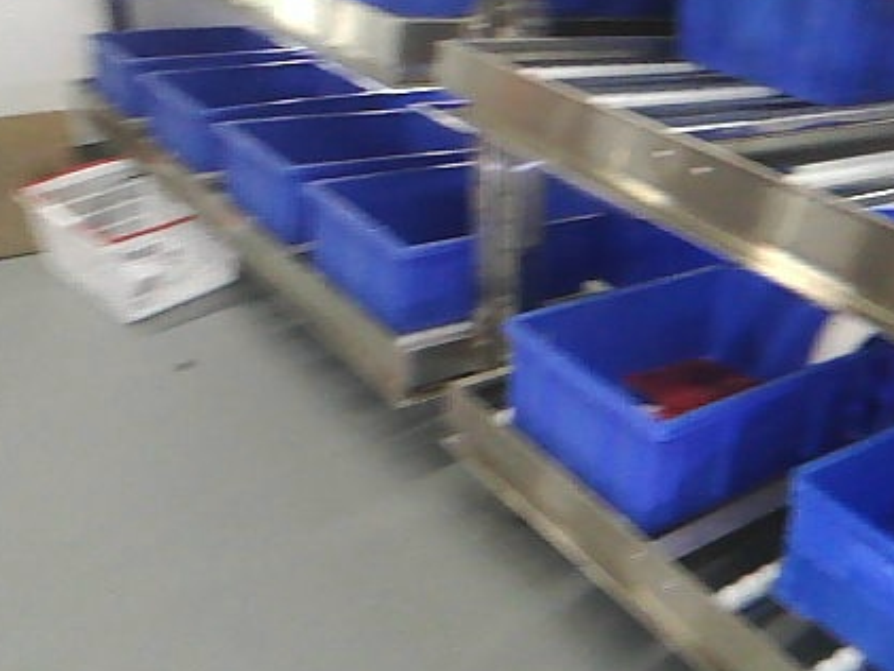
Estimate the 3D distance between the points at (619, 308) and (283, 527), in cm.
78.5
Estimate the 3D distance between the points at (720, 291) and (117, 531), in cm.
117.6
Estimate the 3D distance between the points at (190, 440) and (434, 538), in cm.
57.6
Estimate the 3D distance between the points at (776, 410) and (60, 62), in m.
2.595
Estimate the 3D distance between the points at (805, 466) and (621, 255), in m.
0.662
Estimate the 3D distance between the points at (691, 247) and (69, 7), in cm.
210.5
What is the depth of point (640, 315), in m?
1.683
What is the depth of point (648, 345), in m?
1.698
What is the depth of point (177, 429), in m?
2.132
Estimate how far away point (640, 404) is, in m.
1.381
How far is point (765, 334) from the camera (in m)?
1.763
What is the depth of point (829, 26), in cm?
142.6
